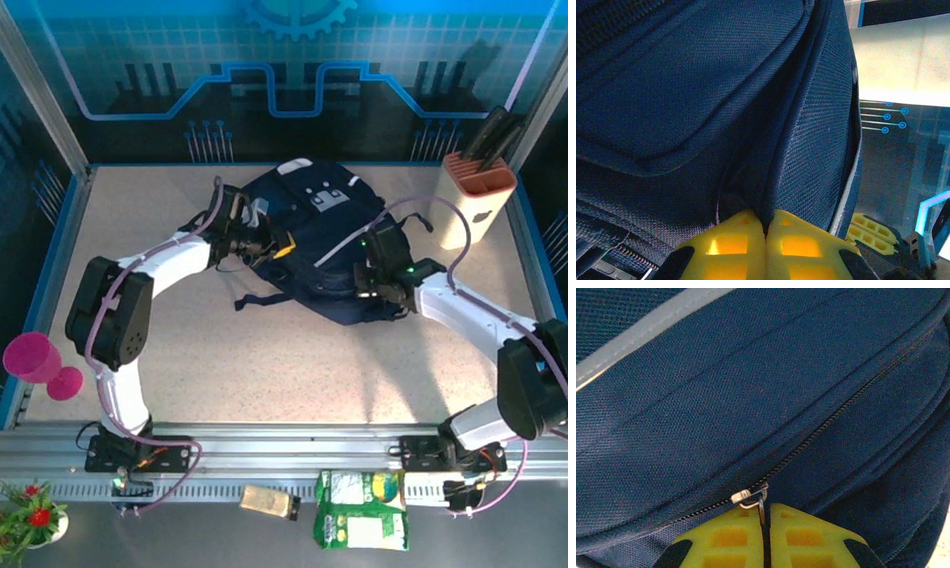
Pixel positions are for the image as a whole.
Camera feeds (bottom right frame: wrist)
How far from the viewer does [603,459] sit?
0.239 ft

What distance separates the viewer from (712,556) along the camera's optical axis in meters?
0.058

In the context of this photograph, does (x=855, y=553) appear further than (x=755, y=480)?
No

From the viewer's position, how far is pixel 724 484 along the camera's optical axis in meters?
0.079

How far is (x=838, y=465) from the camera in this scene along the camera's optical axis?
4.17 inches

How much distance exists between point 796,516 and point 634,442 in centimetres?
5.9

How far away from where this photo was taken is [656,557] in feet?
0.283

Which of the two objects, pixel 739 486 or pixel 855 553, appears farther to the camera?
pixel 739 486

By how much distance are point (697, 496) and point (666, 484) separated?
0.011 metres

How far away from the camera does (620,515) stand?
7.2 centimetres

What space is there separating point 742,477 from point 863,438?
0.204 feet

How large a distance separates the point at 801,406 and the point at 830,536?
0.143 ft

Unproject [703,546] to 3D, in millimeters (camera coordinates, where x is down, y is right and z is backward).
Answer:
(31, -16, -60)

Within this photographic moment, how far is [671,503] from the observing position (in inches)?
2.91

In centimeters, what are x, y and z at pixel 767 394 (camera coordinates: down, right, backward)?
(-1.2, 0.1, -8.1)

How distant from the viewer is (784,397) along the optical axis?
8.2 centimetres
